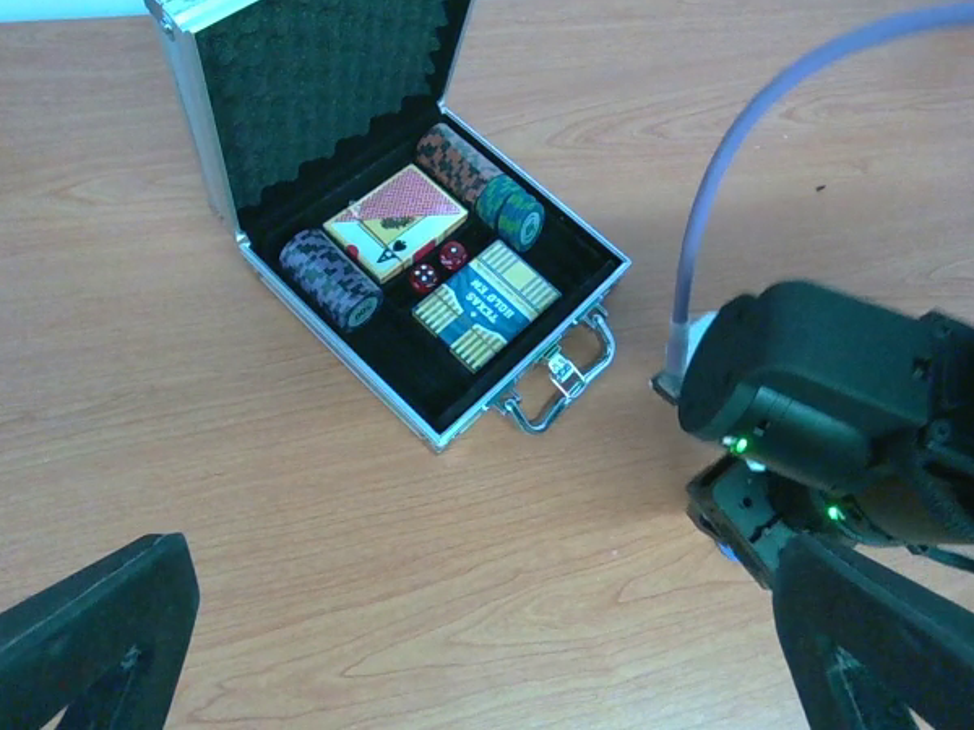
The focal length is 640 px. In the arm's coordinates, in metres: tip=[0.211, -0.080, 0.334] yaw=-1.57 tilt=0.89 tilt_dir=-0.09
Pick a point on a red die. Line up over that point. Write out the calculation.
Red die: at (424, 279)
Where the gripper would land: (424, 632)
Offset right in the image ≈ -0.010 m
Offset up in the image ≈ 0.236 m
Image right, in the arm's axes = (cos(yaw), sin(yaw)) = (cos(-1.57), sin(-1.57)) = (0.001, -1.000)
Image up, in the arm's axes = (-sin(yaw), cos(yaw)) = (1.000, 0.001)
Move = offset right · image right + offset up · image up = -0.010 · (0.001, -1.000) + 0.236 · (1.000, 0.001) = (0.236, 0.010) m
Target = tip + move = (0.211, -0.080) + (0.236, 0.010) = (0.447, -0.070) m
Length of the move = √(0.236² + 0.010²) = 0.236 m
Lined up before the move (within 0.02 m)? 0.236 ≥ 0.02, so no
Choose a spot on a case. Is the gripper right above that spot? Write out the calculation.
Case: at (312, 60)
Where the gripper would land: (424, 632)
Offset right in the image ≈ -0.082 m
Offset up in the image ≈ 0.296 m
Image right, in the arm's axes = (cos(yaw), sin(yaw)) = (cos(-1.57), sin(-1.57)) = (0.001, -1.000)
Image up, in the arm's axes = (-sin(yaw), cos(yaw)) = (1.000, 0.001)
Move = offset right · image right + offset up · image up = -0.082 · (0.001, -1.000) + 0.296 · (1.000, 0.001) = (0.296, 0.082) m
Target = tip + move = (0.211, -0.080) + (0.296, 0.082) = (0.507, 0.002) m
Length of the move = √(0.296² + 0.082²) = 0.307 m
Lined up (within 0.02 m)? 0.307 ≥ 0.02, so no
